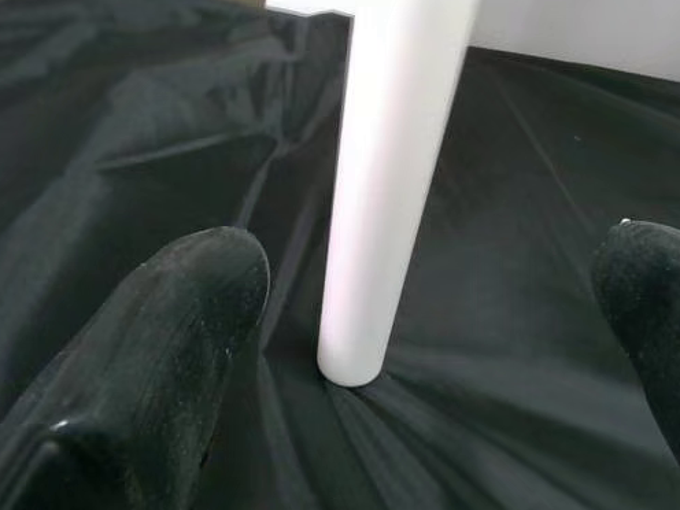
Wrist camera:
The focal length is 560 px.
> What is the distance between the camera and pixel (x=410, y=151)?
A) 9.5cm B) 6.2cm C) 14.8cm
C
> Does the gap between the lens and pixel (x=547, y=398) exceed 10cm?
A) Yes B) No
A
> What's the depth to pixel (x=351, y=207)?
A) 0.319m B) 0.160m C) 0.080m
B
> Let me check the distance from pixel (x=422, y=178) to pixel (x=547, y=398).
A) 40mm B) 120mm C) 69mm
B
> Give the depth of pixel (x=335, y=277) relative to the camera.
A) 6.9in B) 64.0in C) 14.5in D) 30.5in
A
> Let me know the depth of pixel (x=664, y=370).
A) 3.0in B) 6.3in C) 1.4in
A
